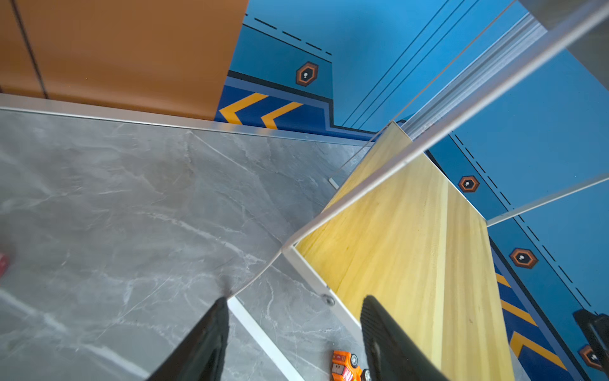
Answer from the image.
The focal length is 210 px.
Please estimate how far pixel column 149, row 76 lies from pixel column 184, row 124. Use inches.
about 2.8 in
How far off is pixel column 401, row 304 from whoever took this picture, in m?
about 0.147 m
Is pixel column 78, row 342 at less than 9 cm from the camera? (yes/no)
no
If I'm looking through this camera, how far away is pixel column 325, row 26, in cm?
about 32.4 cm
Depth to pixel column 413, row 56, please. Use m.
about 0.448 m
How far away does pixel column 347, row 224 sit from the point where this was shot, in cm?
about 15.8 cm
